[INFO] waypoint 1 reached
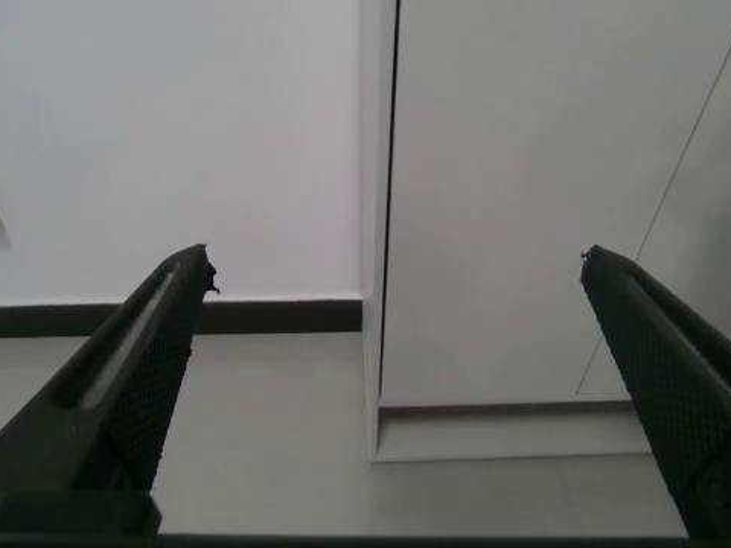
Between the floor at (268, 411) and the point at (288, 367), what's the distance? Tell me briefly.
Straight-line distance, the floor at (268, 411) to the point at (288, 367): 68mm.
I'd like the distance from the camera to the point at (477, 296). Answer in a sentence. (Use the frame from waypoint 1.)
Along the camera's viewing axis, the point at (477, 296) is 417mm out.
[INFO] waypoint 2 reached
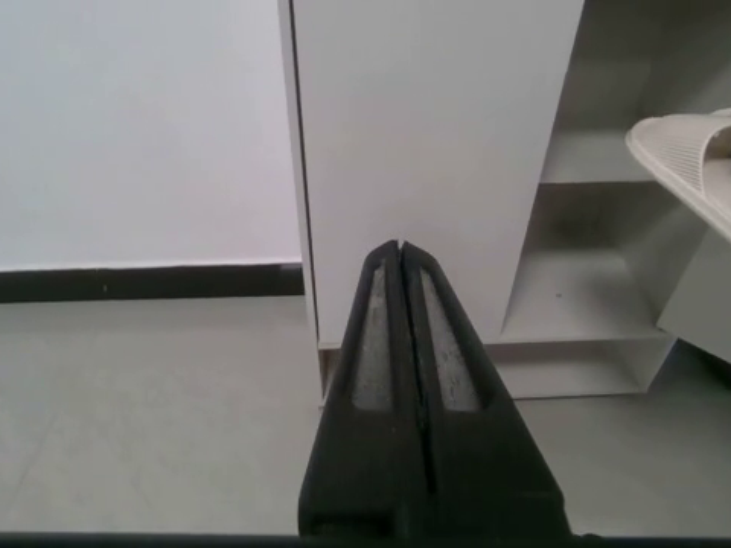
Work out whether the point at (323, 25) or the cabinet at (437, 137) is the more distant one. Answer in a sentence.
Of the two, the point at (323, 25) and the cabinet at (437, 137), the farther is the cabinet at (437, 137).
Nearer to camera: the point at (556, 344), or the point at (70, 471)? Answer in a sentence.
Of the point at (556, 344) and the point at (70, 471), the one in front from the camera's view is the point at (70, 471).
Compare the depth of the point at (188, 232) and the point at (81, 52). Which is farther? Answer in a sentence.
Out of the point at (188, 232) and the point at (81, 52), the one further from the camera is the point at (188, 232).
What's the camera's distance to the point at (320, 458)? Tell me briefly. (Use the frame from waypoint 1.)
The camera depth at the point at (320, 458) is 573mm.
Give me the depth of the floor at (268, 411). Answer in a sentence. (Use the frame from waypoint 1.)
The range from the camera to the floor at (268, 411) is 614mm.
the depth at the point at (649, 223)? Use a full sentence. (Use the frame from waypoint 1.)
The distance from the camera to the point at (649, 223) comes out to 384mm.
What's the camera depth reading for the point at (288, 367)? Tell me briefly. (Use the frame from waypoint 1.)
Measured from the camera, the point at (288, 367) is 661mm away.
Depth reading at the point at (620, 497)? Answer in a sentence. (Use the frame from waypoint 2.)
The range from the camera to the point at (620, 497) is 554mm.
